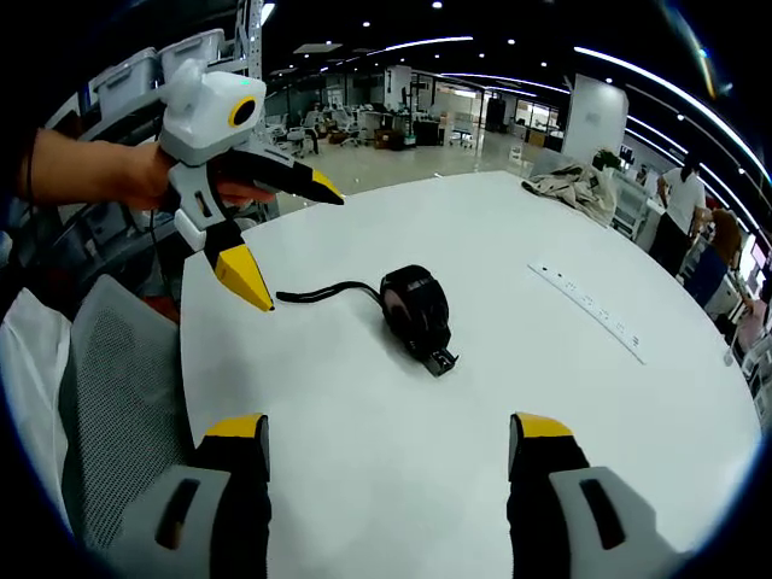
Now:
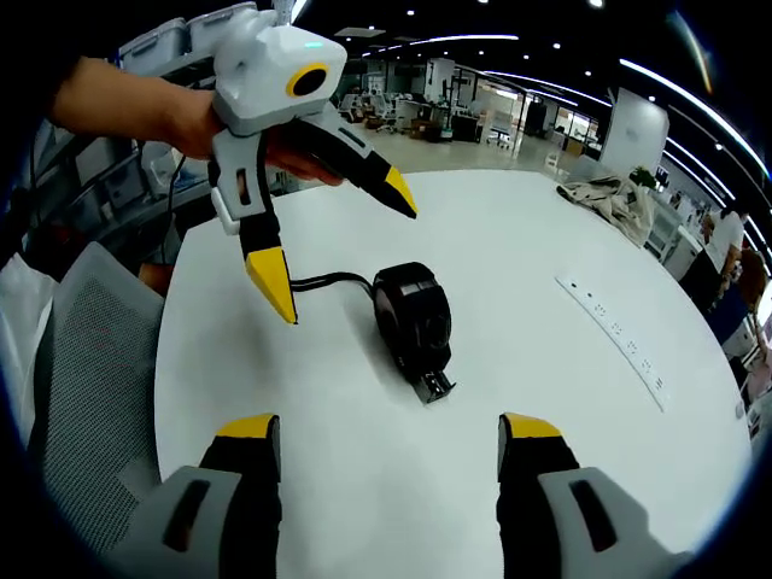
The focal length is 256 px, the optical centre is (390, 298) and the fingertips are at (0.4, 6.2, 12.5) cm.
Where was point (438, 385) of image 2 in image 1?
[445, 359]
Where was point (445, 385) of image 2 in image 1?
[450, 358]
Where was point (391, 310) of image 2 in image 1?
[401, 304]
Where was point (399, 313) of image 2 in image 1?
[409, 304]
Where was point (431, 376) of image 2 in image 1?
[437, 354]
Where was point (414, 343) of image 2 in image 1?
[423, 327]
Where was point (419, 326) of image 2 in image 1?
[425, 313]
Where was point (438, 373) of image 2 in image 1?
[442, 350]
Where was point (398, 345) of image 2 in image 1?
[407, 334]
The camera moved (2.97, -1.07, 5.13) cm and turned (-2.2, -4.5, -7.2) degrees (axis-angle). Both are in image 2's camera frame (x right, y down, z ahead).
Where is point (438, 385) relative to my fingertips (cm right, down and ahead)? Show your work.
In image 1: (445, 359)
Lens distortion: small
Corrected for the turn = (445, 359) rotated by (2.2, 4.5, 7.2) degrees = (458, 357)
Shift in y = 357 - 385 = -28 px
Pixels from centre = 357 - 298 = 59 px
Depth = (focal length * move down - pixels from centre * move ahead) / shift = (256 * (-1.07) - 59 * 5.13) / (-28) = (-273.92 - 302.67) / (-28) = -576.59 / (-28) = 20.6 cm
Right of the camera ≈ 4.0 cm
Down from the camera ≈ 7.5 cm
From the fingertips = (right, down, depth) - fingertips = (4.0, 7.5, 20.6) - (0.4, 6.2, 12.5) = (3.6, 1.3, 8.1) cm
Between the fingers? no
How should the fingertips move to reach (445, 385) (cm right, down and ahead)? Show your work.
In image 1: (450, 358)
Lens distortion: small
Corrected for the turn = (450, 358) rotated by (2.2, 4.5, 7.2) degrees = (463, 357)
Shift in y = 357 - 385 = -28 px
Pixels from centre = 357 - 298 = 59 px
Depth = (focal length * move down - pixels from centre * move ahead) / shift = (256 * (-1.07) - 59 * 5.13) / (-28) = (-273.92 - 302.67) / (-28) = -576.59 / (-28) = 20.6 cm
Right of the camera ≈ 4.7 cm
Down from the camera ≈ 7.5 cm
From the fingertips = (right, down, depth) - fingertips = (4.7, 7.5, 20.6) - (0.4, 6.2, 12.5) = (4.3, 1.3, 8.1) cm
Between the fingers? no
